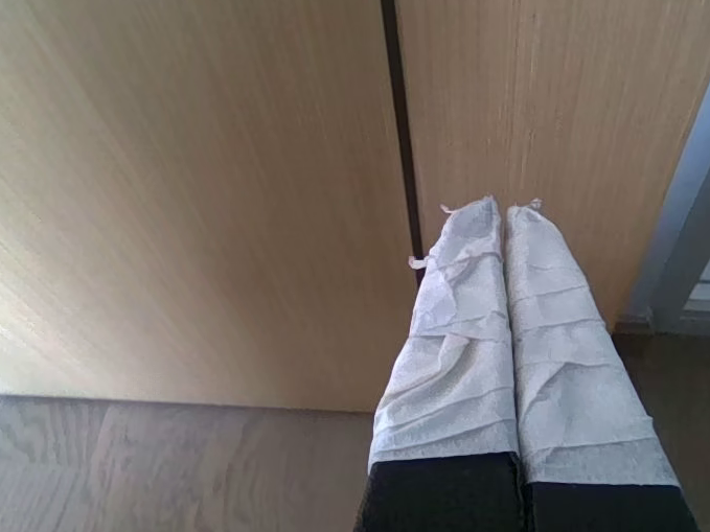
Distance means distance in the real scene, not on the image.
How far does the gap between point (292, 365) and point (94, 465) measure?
0.944ft

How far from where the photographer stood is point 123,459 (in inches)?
31.24

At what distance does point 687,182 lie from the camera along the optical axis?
53.4 centimetres

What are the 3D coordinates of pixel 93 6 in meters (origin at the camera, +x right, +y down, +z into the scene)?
(-0.123, -0.123, 0.335)

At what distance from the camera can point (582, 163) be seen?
37.8 cm

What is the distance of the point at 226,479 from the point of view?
0.76 metres

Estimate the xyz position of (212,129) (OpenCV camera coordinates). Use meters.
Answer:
(-0.079, -0.078, 0.397)

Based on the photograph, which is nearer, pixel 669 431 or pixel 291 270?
pixel 291 270

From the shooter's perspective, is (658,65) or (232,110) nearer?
(658,65)

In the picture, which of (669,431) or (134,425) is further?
(134,425)

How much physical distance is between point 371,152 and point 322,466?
46.3 cm

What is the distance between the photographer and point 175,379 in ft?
2.43

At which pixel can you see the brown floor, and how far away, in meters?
[74, 488], 0.783 meters

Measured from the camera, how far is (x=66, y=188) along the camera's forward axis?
0.47 m

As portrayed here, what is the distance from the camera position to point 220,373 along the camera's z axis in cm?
70.9

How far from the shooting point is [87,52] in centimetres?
36.1

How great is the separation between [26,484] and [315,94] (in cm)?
64.2

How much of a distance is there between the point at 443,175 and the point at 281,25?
131 millimetres
